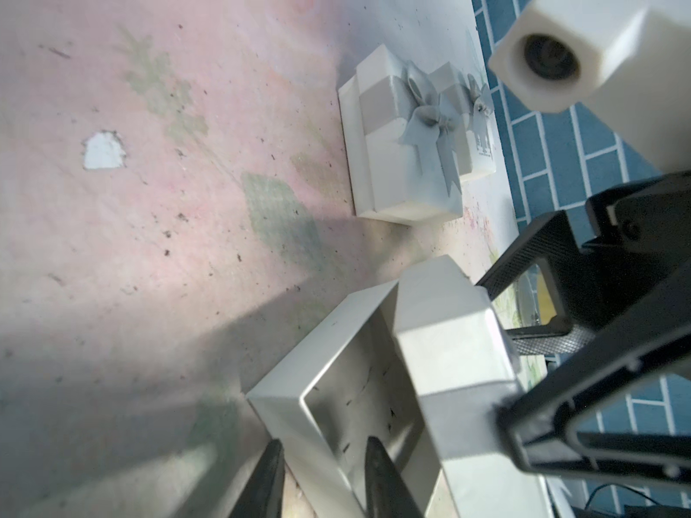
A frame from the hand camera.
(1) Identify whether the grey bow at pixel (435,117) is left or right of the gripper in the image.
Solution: Right
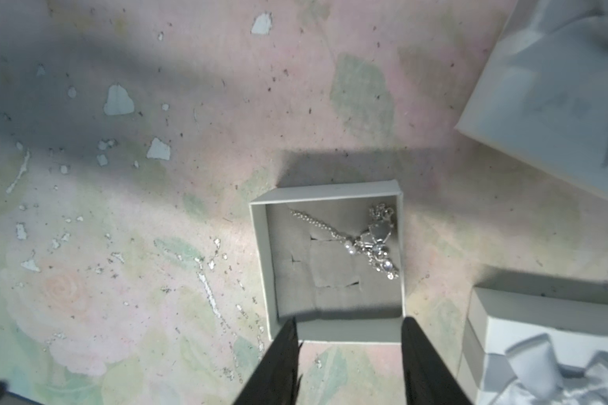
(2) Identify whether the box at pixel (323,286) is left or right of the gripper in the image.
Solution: Left
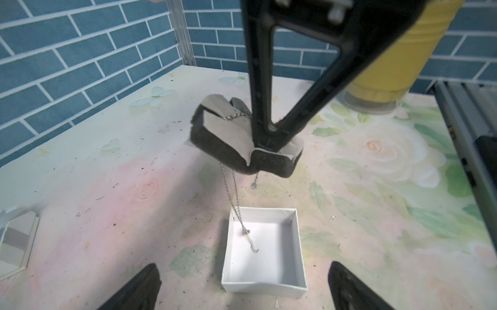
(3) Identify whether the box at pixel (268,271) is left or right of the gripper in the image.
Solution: Right
